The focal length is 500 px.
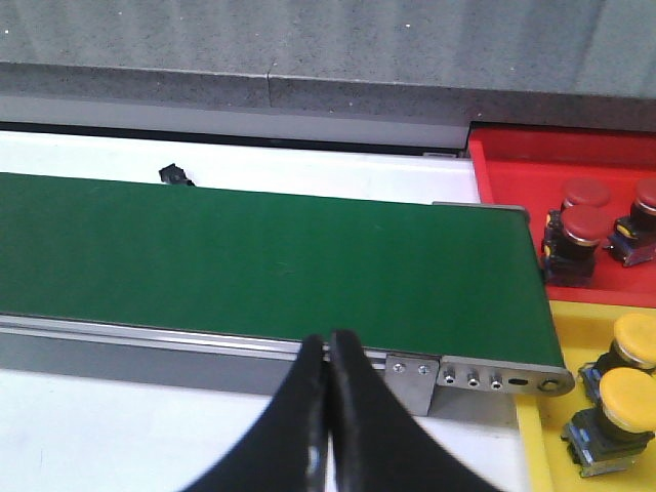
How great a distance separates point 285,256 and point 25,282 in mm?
184

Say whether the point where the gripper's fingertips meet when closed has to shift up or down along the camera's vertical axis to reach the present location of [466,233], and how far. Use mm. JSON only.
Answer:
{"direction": "up", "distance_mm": 33}

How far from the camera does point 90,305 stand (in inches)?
13.52

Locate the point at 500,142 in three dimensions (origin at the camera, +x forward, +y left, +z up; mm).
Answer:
(567, -197, 102)

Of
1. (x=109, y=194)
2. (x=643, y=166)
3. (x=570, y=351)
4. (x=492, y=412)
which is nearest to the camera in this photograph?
(x=492, y=412)

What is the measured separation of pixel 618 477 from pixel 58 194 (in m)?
0.467

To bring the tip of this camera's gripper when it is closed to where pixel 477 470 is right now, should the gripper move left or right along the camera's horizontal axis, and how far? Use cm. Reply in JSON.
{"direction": "right", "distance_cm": 9.6}

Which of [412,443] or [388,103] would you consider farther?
[388,103]

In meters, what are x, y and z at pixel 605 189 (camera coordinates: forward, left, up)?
(0.426, -0.235, 0.038)

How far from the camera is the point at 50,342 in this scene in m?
0.349

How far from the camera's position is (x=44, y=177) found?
1.469ft

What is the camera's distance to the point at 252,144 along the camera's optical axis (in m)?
0.618

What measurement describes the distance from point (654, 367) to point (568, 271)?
0.395 feet

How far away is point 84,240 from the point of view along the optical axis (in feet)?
1.279

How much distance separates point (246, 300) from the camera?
34.7 centimetres

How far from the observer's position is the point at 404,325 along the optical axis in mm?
333

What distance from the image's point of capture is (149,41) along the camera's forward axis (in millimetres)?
600

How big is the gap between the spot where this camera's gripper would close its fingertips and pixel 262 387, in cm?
26.2

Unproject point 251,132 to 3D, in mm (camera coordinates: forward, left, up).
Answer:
(608, 88, 122)

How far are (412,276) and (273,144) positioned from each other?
313 millimetres

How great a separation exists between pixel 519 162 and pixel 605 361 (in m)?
0.289

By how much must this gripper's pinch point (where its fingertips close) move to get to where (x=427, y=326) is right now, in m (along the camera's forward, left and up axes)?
(0.216, -0.065, -0.029)

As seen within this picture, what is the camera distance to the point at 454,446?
345mm

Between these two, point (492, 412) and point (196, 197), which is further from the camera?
point (196, 197)

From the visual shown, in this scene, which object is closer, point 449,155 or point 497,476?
point 497,476

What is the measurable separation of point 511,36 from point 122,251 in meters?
0.512

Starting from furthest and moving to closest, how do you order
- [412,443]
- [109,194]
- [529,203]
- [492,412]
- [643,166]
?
1. [643,166]
2. [529,203]
3. [109,194]
4. [492,412]
5. [412,443]
